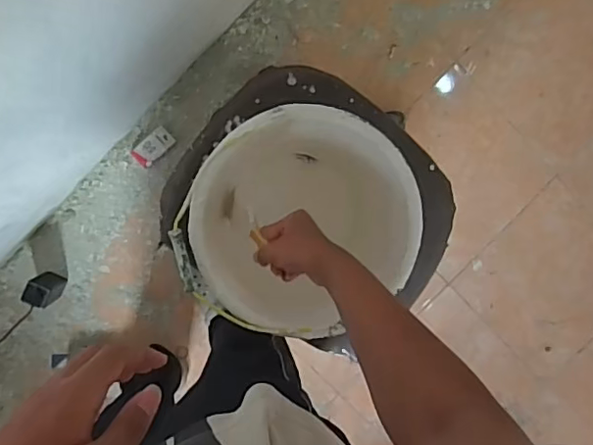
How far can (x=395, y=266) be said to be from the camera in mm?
716

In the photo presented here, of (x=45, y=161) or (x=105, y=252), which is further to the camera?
(x=105, y=252)

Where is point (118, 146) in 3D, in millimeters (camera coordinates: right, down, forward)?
(-396, -169, 1240)

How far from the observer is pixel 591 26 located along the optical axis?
1342 mm

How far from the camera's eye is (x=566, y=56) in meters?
1.35

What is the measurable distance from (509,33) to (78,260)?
115.0cm

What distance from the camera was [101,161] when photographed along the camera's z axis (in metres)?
1.25

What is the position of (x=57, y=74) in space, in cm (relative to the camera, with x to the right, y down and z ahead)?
(-28.6, -17.7, 66.8)

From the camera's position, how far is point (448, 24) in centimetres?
132.9

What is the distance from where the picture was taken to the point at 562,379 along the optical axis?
143.4cm

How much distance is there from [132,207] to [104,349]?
95.4 centimetres

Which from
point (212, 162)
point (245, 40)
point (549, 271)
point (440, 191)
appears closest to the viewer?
point (212, 162)

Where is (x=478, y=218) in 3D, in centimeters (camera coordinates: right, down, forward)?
(45.2, -1.1, 138.5)

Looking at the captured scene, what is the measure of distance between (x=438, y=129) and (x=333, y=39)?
12.96 inches

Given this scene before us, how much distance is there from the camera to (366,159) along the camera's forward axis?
0.73 metres

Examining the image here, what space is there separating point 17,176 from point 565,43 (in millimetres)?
1236

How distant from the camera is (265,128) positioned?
67.2 centimetres

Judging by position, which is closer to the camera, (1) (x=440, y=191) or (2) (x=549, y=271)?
(1) (x=440, y=191)

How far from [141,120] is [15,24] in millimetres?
747

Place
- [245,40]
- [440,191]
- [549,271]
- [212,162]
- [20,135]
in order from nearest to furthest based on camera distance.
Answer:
[212,162]
[20,135]
[440,191]
[245,40]
[549,271]

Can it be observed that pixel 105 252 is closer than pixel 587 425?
Yes

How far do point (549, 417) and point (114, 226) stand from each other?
1.18 m

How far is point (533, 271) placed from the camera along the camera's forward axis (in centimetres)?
140.3
